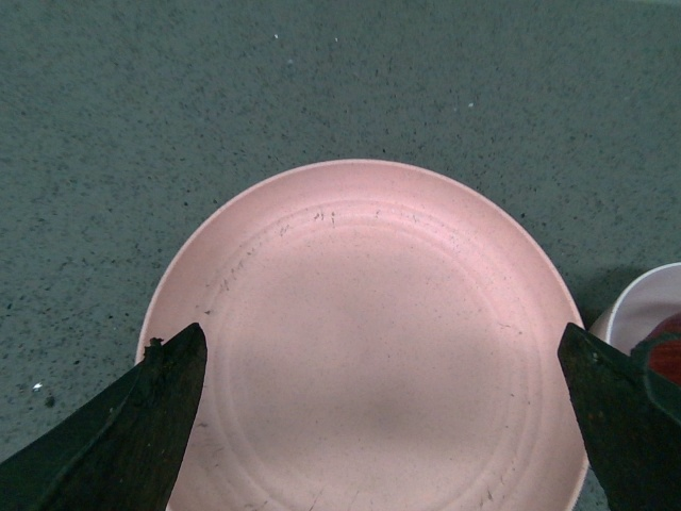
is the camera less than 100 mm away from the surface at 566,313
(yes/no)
No.

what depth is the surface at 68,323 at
It's roughly 237 mm from the lens.

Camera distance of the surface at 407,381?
Roughly 226 mm.

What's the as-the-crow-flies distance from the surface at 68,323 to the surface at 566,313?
approx 274 mm

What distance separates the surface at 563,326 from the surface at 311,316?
I'd say 136 mm.

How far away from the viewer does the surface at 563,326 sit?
Maybe 225 mm.

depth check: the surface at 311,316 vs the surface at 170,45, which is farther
The surface at 170,45.

